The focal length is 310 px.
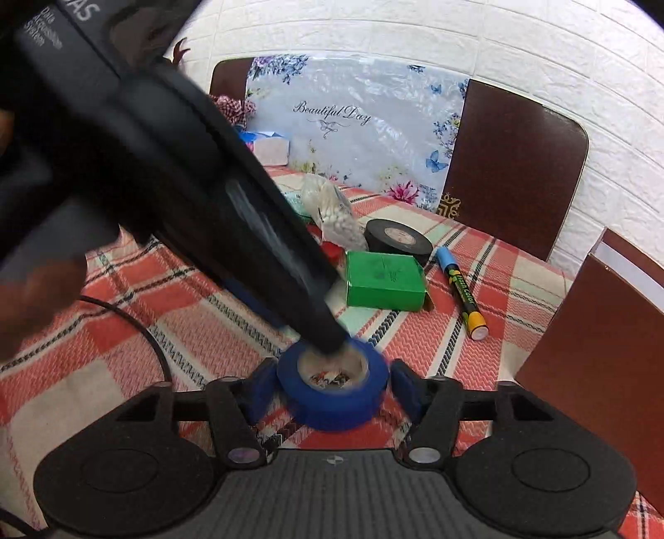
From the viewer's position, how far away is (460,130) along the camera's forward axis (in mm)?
410

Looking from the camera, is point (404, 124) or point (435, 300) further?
point (404, 124)

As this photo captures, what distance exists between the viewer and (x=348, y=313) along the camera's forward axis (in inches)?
8.86

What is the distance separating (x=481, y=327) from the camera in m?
0.218

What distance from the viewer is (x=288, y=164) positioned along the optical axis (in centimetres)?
59.9

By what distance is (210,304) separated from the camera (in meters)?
0.202

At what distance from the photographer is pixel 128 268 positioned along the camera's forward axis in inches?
8.46

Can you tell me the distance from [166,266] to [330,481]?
23.3cm

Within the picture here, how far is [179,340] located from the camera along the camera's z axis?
0.170 metres

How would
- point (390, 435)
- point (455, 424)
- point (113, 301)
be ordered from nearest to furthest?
1. point (455, 424)
2. point (390, 435)
3. point (113, 301)

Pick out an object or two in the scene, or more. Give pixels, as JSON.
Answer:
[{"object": "blue tape roll", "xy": [334, 388]}]

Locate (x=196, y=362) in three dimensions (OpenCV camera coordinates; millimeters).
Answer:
(-80, 41, 160)

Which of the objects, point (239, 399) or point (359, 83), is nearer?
point (239, 399)

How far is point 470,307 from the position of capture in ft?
0.778

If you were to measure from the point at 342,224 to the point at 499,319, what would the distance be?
167 millimetres

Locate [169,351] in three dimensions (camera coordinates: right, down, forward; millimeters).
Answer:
(-100, 36, 161)

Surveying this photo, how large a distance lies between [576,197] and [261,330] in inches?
19.58

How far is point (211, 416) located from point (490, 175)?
48.8 cm
